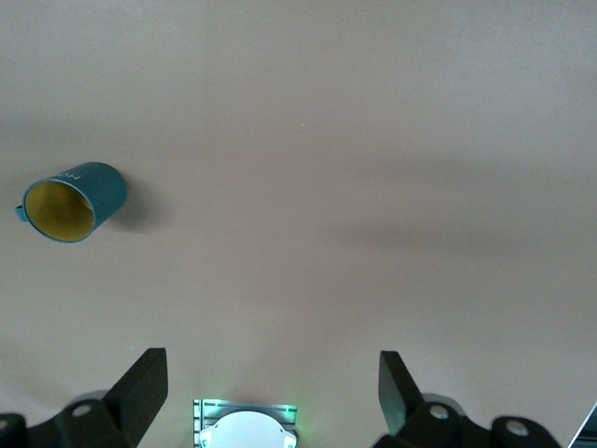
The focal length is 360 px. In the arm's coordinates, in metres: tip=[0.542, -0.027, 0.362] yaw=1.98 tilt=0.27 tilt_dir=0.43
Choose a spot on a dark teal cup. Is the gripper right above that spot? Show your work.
Dark teal cup: at (67, 204)
Going straight down, the gripper lands at: (288, 170)
Gap right in the image ≈ -0.292 m
Gap up in the image ≈ -0.033 m
Image right, in the arm's axes = (cos(yaw), sin(yaw)) = (cos(1.98), sin(1.98)) = (-0.398, 0.917)
Image up, in the arm's axes = (-sin(yaw), cos(yaw)) = (-0.917, -0.398)
Move = gap right × image right + gap up × image up = -0.292 × (-0.398, 0.917) + (-0.033) × (-0.917, -0.398) = (0.146, -0.255) m
New position = tip + move = (0.542, -0.027) + (0.146, -0.255) = (0.688, -0.282) m
Distance to move = √(0.146² + (-0.255)²) = 0.294 m
Lined up (within 0.02 m)? 0.294 ≥ 0.02, so no
